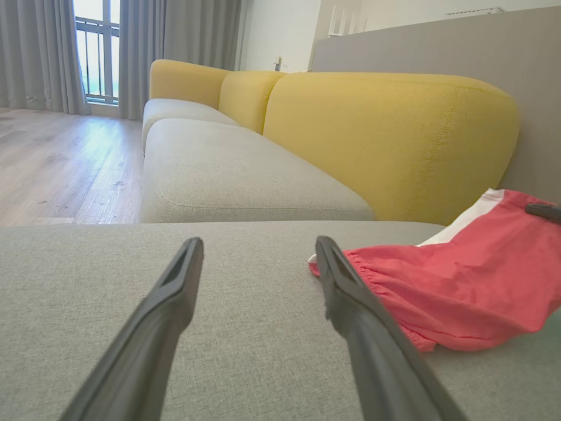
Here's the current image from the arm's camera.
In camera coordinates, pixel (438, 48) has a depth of 103 cm.
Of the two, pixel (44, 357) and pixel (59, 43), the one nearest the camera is pixel (44, 357).
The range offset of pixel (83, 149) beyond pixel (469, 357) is 159 cm.
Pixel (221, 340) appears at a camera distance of 21 cm.
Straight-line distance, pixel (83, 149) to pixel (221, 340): 214 cm.
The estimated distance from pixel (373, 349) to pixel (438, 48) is 125 cm.
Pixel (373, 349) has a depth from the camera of 7 cm.
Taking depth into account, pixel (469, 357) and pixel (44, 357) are 33 cm apart.
